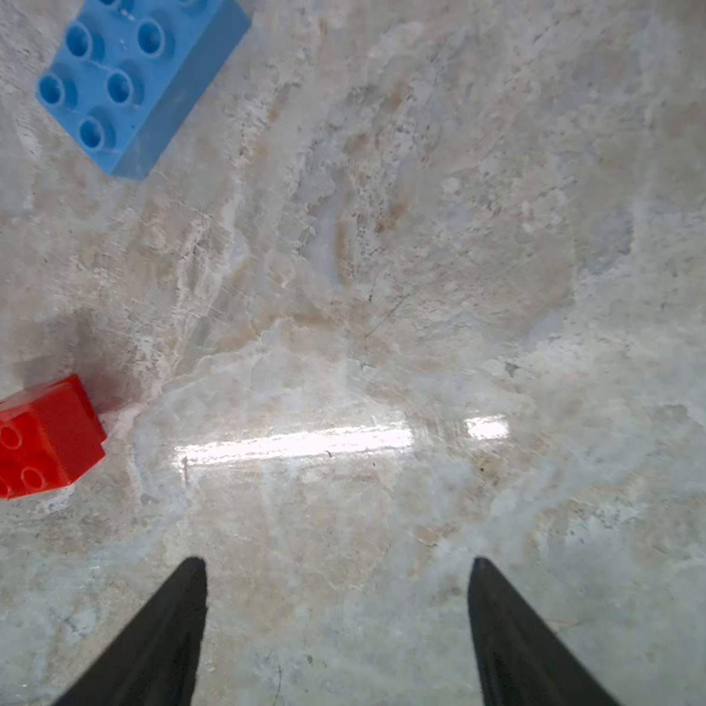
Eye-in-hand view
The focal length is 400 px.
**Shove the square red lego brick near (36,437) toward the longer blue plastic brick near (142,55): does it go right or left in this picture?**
right

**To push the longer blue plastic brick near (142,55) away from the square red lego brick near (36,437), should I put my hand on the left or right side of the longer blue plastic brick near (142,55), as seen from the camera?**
left

